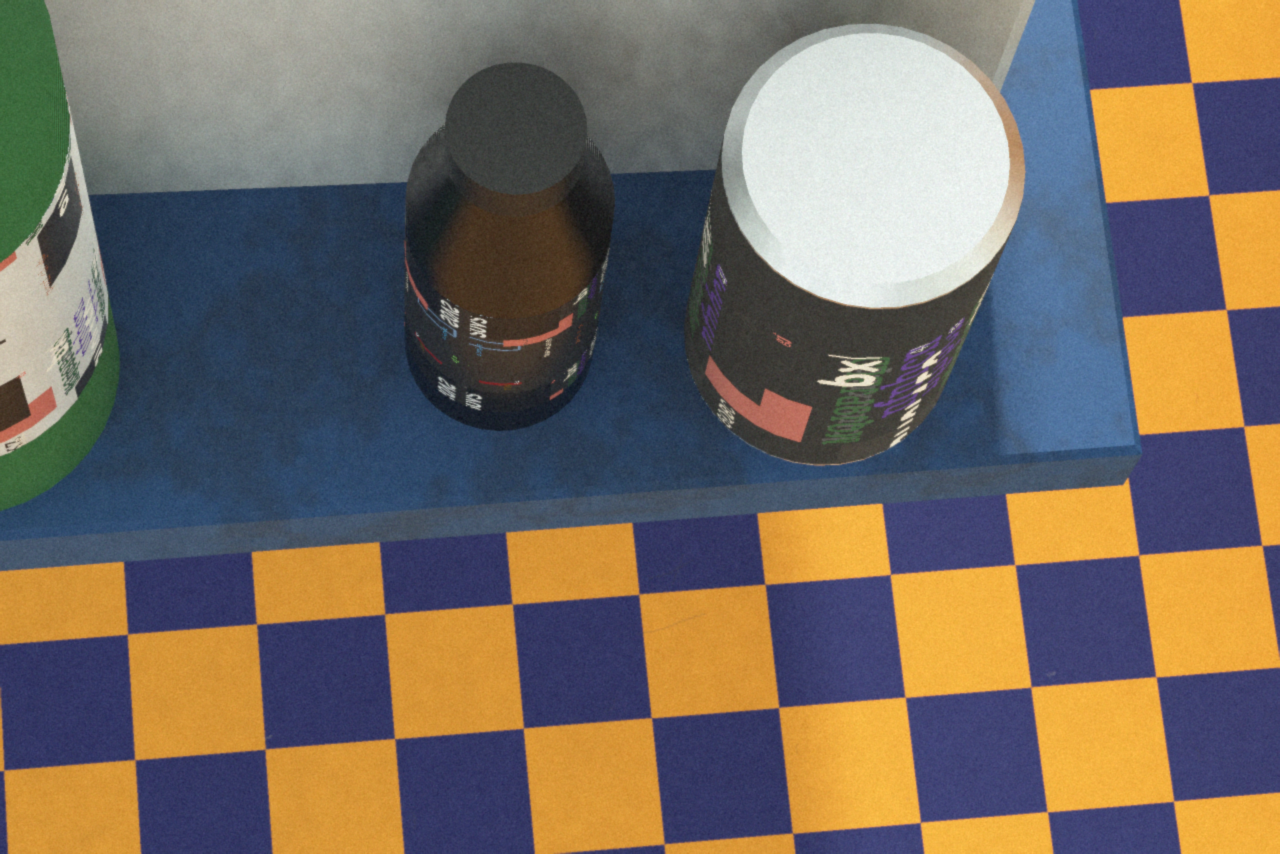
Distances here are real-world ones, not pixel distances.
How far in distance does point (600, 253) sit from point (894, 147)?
0.070 meters

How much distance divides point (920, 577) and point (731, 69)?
0.842 meters

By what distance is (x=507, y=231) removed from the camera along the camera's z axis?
0.822m

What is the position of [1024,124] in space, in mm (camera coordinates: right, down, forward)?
(97, -76, 963)

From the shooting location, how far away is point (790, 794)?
5.516 ft

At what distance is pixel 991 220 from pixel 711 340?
0.096 m

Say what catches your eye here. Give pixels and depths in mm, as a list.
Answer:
- can [849,240]: 819 mm

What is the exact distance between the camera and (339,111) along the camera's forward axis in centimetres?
90.2

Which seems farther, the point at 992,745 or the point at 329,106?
the point at 992,745

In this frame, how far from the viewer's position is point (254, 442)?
925 millimetres

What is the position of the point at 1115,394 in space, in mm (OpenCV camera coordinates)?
(117, -8, 942)

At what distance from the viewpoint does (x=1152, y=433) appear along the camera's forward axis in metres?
1.743

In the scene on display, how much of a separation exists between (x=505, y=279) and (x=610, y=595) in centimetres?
87.6

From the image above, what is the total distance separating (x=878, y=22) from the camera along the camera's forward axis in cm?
87.3

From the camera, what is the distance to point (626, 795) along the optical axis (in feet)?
5.501

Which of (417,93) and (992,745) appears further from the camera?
(992,745)

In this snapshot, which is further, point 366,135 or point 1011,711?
point 1011,711

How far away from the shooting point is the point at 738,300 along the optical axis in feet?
2.804
